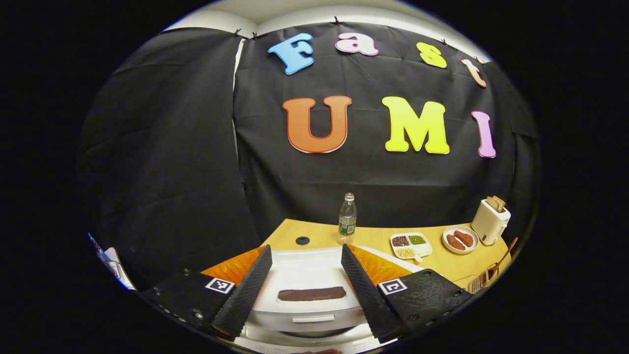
the surface at (356, 230) range from camera - 61.1 cm
range to the surface at (228, 126) - 67.3 cm
viewer distance to the surface at (189, 226) - 53.0 cm
the surface at (292, 118) distance to camera - 68.6 cm
the surface at (396, 240) depth estimate - 49.8 cm
est. distance the surface at (356, 230) to the surface at (396, 240) - 18.0 cm
3D distance between the surface at (228, 126) and the surface at (189, 226) - 59.3 cm
